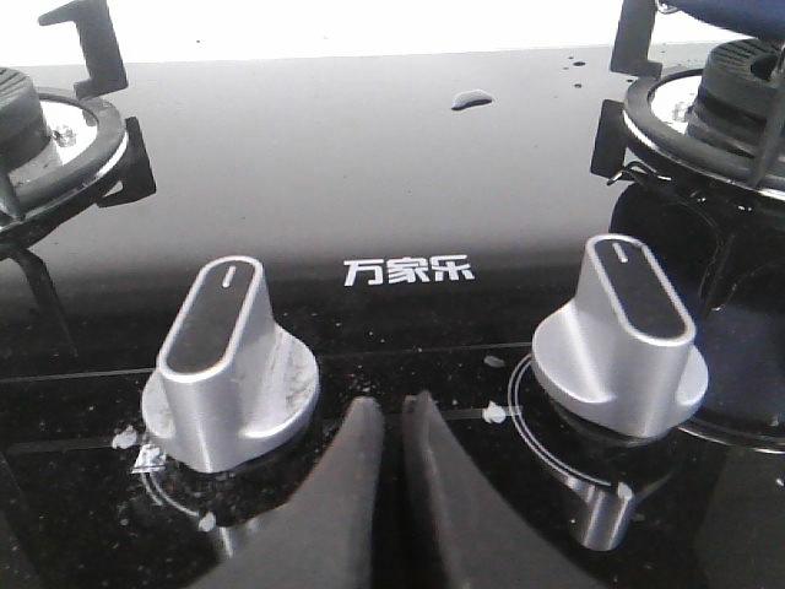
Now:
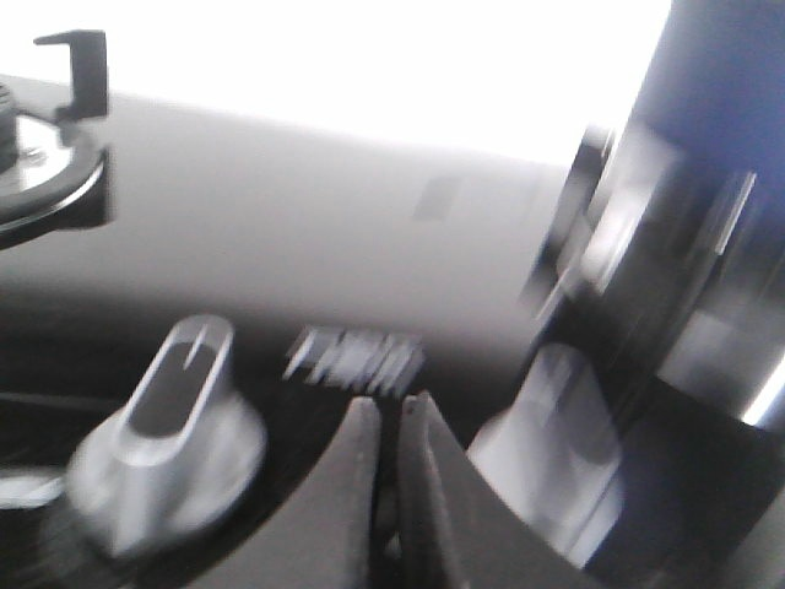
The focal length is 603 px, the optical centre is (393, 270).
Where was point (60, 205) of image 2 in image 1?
[98, 175]
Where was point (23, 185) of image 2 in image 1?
[58, 163]
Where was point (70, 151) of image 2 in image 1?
[96, 126]
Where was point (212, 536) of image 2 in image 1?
[290, 456]
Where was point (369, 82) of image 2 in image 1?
out of view
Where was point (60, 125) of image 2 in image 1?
[82, 102]
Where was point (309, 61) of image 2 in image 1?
out of view
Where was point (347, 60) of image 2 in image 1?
out of view
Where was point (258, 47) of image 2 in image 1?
out of view
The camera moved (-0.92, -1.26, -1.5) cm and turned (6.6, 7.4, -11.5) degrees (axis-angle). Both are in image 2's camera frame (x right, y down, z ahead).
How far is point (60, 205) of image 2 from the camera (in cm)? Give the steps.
In image 1: (98, 175)
Lens distortion: small
With the camera's turn undone = (98, 175) rotated by (-6.6, -7.4, 11.5) degrees = (21, 173)
Disparity in x = 21 - 60 = -39 px
Pixels from centre = 21 - 393 = -372 px
Depth = (focal length × move right - pixels from centre × move ahead) / disparity = (603 × (-0.92) - (-372) × (-1.5)) / (-39) = (-554.76 - 558) / (-39) = -1112.76 / (-39) = 28.5 cm
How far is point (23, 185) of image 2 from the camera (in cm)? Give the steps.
In image 1: (58, 163)
Lens distortion: small
With the camera's turn undone = (58, 163) rotated by (-6.6, -7.4, 11.5) degrees = (-19, 151)
Disparity in x = -19 - 23 = -42 px
Pixels from centre = -19 - 393 = -412 px
Depth = (focal length × move right - pixels from centre × move ahead) / disparity = (603 × (-0.92) - (-412) × (-1.5)) / (-42) = (-554.76 - 618) / (-42) = -1172.76 / (-42) = 27.9 cm
